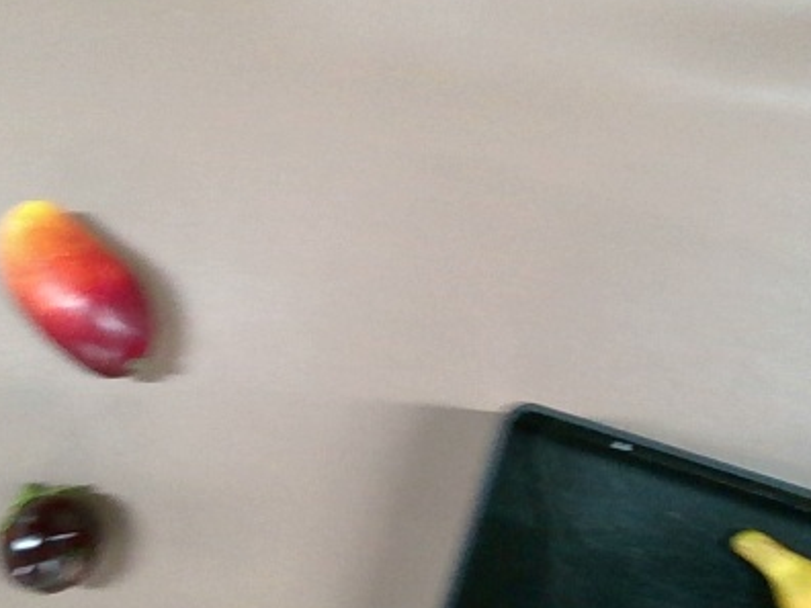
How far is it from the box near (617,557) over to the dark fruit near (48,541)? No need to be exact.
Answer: 13 inches
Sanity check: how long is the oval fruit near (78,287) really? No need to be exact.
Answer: 5 inches
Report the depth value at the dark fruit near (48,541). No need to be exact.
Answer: 18 inches
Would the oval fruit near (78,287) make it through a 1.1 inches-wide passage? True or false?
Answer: false
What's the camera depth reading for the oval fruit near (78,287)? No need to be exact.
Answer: 18 inches
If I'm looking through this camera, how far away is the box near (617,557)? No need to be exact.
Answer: 19 inches
